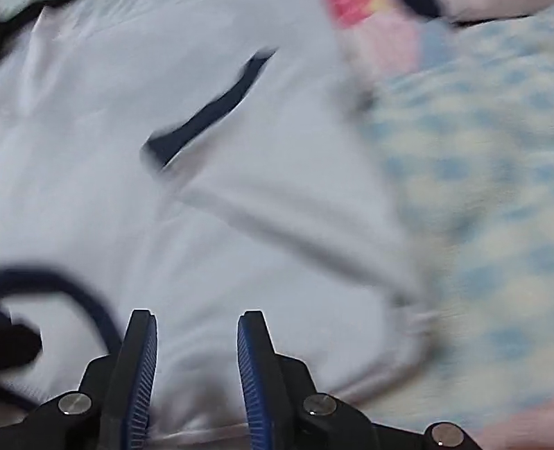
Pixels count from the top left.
Please tell me the depth of the spot at x=492, y=419 as seen from the camera. Report lengths in cm. Tell me briefly.
Its depth is about 12.2 cm.
Camera-to-spot at x=7, y=238 range (cm)? Tell me briefly.
Close to 20.2 cm.
Looking at this photo, what's the depth of the spot at x=379, y=73 (cm)? Tell me briefly.
I'd estimate 26.2 cm.
